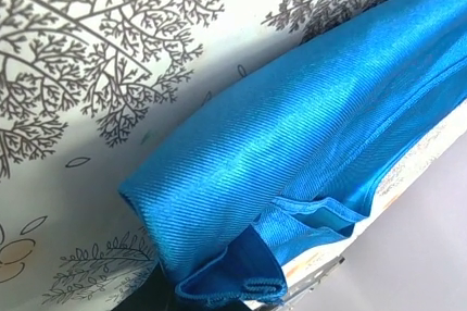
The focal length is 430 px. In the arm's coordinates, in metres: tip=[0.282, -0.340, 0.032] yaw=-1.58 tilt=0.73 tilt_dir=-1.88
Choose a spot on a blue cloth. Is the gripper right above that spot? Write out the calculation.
Blue cloth: at (268, 176)
Where the gripper would land: (165, 236)
Gap right in the picture ~ 0.014 m
Gap up in the picture ~ 0.056 m
Picture right, in the arm's axes = (cos(yaw), sin(yaw)) = (cos(-1.58), sin(-1.58)) = (-0.009, -1.000)
Picture up, in the arm's axes = (-sin(yaw), cos(yaw)) = (1.000, -0.009)
Move = gap right * picture right + gap up * picture up = 0.014 * (-0.009, -1.000) + 0.056 * (1.000, -0.009) = (0.056, -0.015) m
Target = tip + move = (0.282, -0.340) + (0.056, -0.015) = (0.338, -0.355) m
Distance to move = sqrt(0.056**2 + (-0.015)**2) = 0.058 m
Lined up (within 0.02 m)? 0.058 >= 0.02, so no
